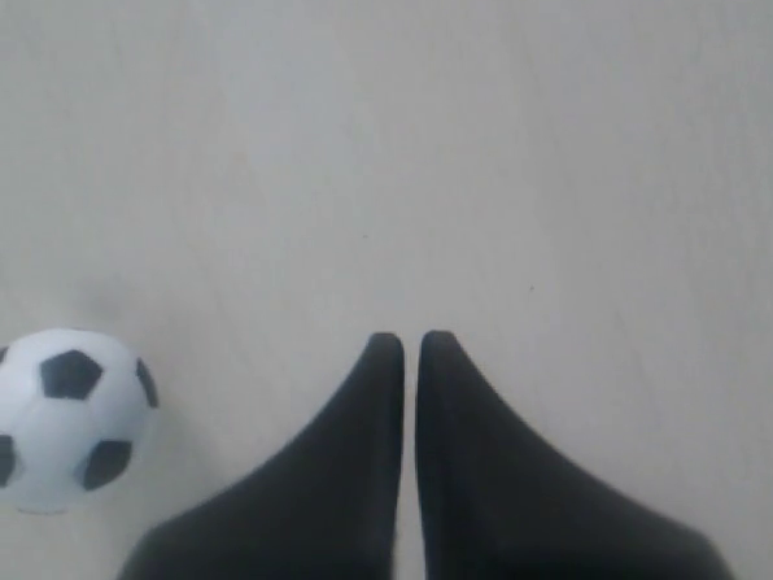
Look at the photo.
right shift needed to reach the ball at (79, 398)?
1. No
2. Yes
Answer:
1
